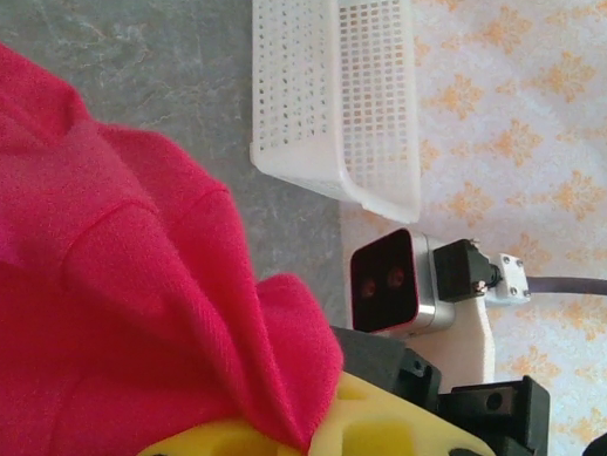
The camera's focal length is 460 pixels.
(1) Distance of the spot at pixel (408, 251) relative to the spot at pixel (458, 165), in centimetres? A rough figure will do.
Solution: 45 cm
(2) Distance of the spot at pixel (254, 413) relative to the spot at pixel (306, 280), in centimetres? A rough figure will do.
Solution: 44 cm
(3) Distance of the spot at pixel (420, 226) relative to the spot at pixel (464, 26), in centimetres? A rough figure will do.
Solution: 27 cm
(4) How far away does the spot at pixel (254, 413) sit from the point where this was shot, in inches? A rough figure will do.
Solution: 3 in
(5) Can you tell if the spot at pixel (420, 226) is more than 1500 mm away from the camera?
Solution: no
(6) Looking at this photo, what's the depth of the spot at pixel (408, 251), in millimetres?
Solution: 191 mm
